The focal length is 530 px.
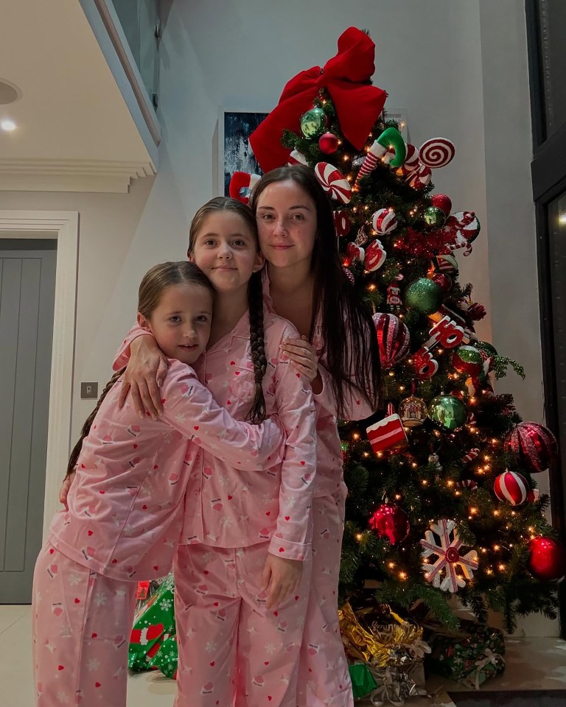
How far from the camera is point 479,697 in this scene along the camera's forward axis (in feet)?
6.01

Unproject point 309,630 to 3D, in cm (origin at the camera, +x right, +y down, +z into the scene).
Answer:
(6, 58, 112)

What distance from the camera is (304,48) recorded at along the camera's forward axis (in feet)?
10.0

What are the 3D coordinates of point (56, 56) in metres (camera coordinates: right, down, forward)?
(-0.86, -1.13, 2.04)

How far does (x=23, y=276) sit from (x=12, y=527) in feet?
4.59

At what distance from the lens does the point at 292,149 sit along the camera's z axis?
2240 millimetres

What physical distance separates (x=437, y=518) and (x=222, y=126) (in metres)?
2.30

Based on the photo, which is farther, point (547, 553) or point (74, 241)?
point (74, 241)

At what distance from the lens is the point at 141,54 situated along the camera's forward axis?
265 centimetres

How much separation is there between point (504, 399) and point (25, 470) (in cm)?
249

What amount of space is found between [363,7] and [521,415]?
246cm

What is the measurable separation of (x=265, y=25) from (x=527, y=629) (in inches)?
135

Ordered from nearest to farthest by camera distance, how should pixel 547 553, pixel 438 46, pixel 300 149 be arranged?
1. pixel 547 553
2. pixel 300 149
3. pixel 438 46

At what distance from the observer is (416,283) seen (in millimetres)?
1902

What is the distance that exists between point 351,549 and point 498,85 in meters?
2.41

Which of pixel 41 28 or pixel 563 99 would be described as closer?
pixel 41 28

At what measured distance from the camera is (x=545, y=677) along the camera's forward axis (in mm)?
1978

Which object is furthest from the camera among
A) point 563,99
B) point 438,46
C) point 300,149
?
point 438,46

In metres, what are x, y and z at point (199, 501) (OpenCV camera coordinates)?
(-0.17, 0.30, 1.09)

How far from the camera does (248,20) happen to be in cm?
308

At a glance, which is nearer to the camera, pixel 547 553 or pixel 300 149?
pixel 547 553

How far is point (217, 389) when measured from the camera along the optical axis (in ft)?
3.71

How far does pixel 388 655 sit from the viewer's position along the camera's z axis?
1807 mm
